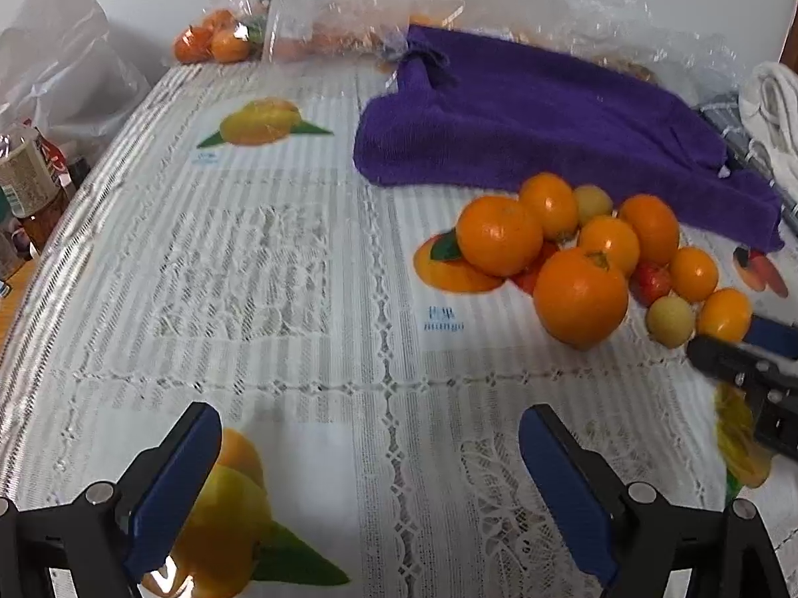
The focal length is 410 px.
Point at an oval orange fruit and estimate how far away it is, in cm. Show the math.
Position in the image: (500, 235)
Opposite edges: (464, 208), (532, 262)
Apparent span = sqrt((532 - 464)^2 + (262 - 208)^2) = 87 px
True span ≈ 3.8 cm
Distance = focal length * true span / apparent span = 410 * 3.8 / 87 = 17.9 cm
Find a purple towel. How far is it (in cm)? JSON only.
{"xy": [478, 128], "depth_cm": 19.9}
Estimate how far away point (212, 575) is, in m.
0.096
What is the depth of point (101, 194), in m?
0.205
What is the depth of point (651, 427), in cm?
13.8
